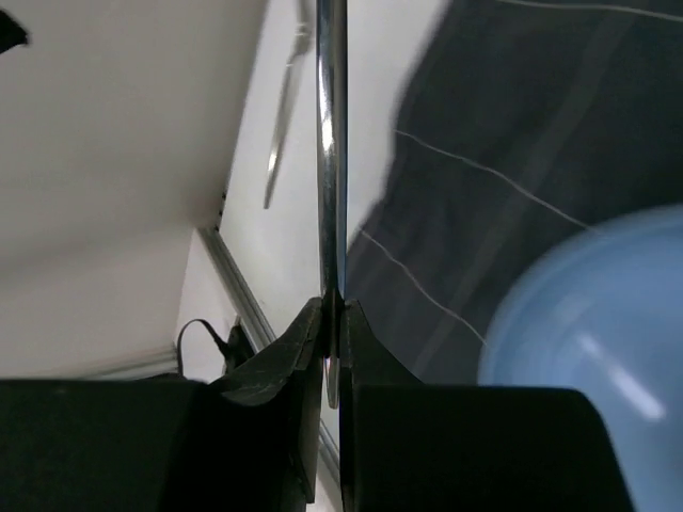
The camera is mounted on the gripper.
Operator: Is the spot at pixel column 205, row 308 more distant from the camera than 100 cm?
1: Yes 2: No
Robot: 2: No
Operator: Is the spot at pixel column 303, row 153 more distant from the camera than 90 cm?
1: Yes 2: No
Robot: 2: No
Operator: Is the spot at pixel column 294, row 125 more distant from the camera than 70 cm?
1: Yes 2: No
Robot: 2: No
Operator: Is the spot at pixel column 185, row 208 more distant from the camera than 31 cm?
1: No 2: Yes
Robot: 2: Yes
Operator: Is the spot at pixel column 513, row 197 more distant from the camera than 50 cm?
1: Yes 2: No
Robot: 2: No
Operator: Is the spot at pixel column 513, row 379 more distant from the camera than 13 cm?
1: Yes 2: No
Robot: 1: Yes
